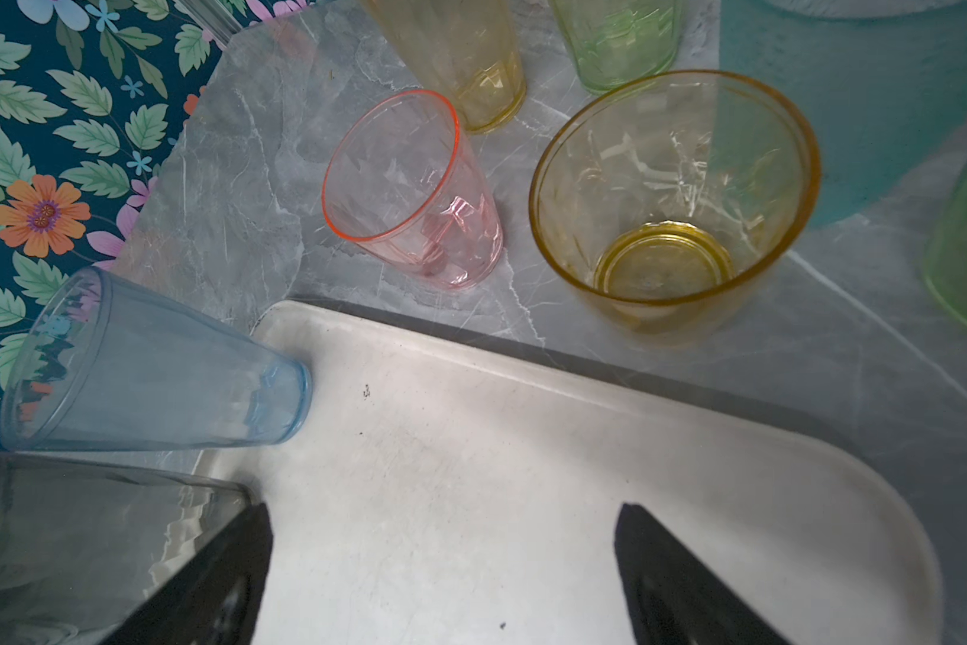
Question: Does the tall pale blue translucent tumbler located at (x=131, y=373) appear somewhere other than right of the photo's centre?
Answer: yes

Question: Viewed in portrait after an anticlockwise quarter-turn, does the tall pale blue translucent tumbler lie toward the bottom or top?
Answer: bottom

